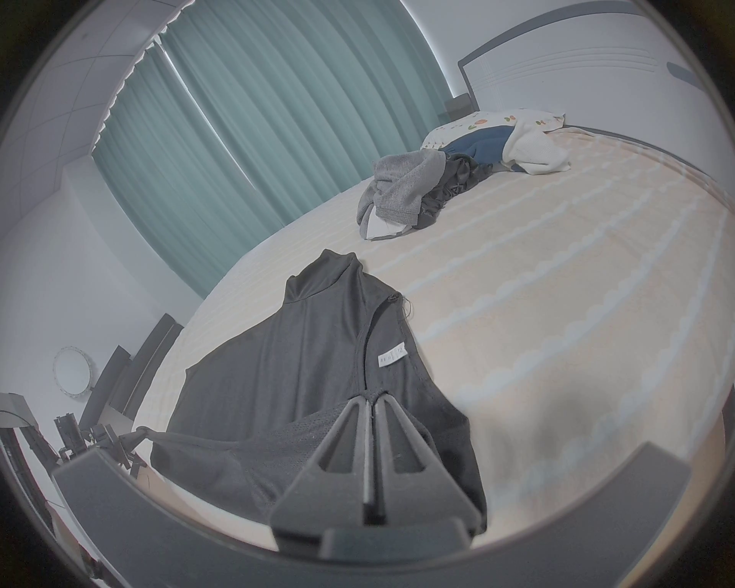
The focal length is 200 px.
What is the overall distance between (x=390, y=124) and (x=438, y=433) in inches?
67.23

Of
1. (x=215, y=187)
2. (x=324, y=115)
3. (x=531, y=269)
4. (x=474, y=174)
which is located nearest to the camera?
(x=531, y=269)

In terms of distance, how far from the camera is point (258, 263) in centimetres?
88.9

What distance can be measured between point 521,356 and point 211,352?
609 millimetres

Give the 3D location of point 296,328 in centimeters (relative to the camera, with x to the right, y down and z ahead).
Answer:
(-11.5, 5.7, 31.3)

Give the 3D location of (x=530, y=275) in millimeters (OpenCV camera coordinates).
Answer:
(179, -20, 179)

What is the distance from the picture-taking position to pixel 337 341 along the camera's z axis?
24.8 cm

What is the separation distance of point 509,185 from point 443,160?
0.147 meters

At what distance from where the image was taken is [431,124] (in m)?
1.191

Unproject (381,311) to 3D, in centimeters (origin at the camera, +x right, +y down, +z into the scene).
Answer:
(1.8, 2.1, 24.7)

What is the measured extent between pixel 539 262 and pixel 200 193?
89.21 inches

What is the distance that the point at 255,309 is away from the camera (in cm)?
47.9

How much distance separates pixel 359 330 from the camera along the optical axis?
0.799 feet

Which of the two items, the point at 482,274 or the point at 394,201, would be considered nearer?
the point at 482,274

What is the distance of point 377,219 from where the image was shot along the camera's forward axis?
39.1cm

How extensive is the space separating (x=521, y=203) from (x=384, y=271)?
0.268m

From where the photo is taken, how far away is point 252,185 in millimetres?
1376

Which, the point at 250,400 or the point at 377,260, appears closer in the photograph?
the point at 250,400

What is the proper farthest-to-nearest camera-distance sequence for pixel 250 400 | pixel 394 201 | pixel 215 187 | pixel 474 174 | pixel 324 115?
pixel 215 187 → pixel 324 115 → pixel 474 174 → pixel 394 201 → pixel 250 400

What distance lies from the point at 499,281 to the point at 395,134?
5.108 ft

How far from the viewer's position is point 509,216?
262 mm

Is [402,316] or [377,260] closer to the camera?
[402,316]

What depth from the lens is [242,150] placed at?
3.884ft
